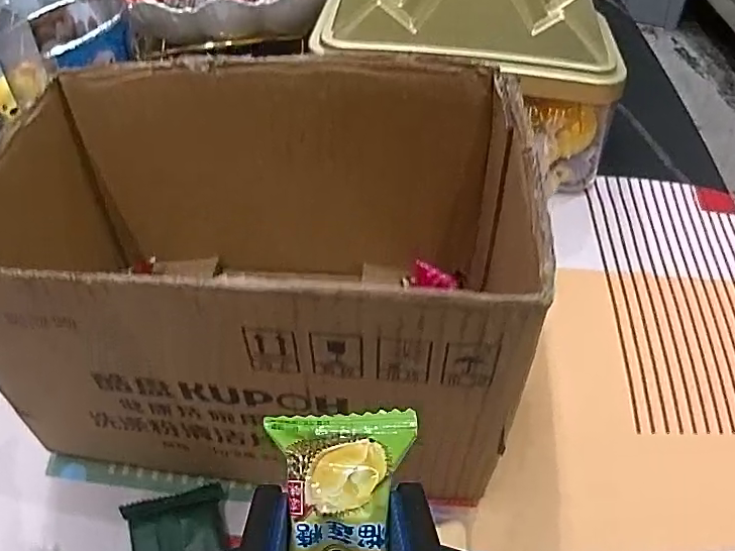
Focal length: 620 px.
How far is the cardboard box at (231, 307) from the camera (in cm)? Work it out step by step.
Real size ~ 20.4 cm
Edge pixels: (217, 476), (253, 59)
Apparent size = sqrt((253 - 217)**2 + (476 - 59)**2) = 419 px
Distance from the camera = focal length * real size / apparent size = 620 * 20.4 / 419 = 30.2 cm
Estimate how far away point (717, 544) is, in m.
0.270
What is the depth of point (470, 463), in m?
0.254
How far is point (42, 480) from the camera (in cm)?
31.6
